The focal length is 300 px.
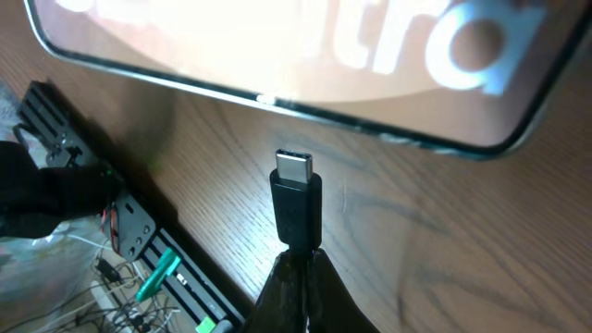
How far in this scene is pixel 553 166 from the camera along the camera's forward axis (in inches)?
9.60

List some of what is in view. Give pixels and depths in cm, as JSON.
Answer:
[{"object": "charger", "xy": [296, 203], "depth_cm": 7.8}]

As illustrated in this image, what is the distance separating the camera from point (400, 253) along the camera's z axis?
0.28 meters

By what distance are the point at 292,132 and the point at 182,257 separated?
192 millimetres

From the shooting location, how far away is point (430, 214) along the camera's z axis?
275 mm

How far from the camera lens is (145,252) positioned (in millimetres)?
357

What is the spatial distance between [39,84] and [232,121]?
12.39 inches

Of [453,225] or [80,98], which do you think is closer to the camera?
[453,225]

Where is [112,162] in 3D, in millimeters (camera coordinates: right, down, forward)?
(-235, -4, 388)

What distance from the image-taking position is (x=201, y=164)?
35.5 cm

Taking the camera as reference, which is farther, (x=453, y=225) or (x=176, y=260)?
(x=176, y=260)

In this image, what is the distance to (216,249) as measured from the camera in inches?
13.85

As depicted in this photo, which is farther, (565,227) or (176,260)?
(176,260)

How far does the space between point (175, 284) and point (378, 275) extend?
0.752 feet

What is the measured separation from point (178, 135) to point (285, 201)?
320 mm

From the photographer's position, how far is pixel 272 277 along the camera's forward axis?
0.08 m

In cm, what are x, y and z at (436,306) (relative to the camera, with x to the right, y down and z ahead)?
(13.2, 13.1, 27.5)

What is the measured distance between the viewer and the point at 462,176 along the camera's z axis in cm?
26.6
